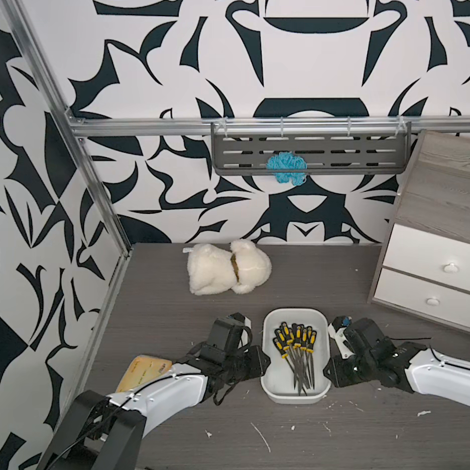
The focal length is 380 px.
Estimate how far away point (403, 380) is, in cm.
63.7
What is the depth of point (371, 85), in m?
0.882
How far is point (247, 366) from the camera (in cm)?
79.5
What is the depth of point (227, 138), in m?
0.952
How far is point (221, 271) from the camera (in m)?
1.024
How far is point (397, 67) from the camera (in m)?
0.859
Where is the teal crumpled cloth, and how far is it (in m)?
(282, 160), 0.923 m
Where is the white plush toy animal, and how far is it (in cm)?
(212, 269), 101.0 cm
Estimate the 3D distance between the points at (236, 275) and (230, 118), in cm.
40.2
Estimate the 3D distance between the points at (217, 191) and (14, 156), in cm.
48.5
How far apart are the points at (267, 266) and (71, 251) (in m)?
0.513
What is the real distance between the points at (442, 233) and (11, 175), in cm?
89.9
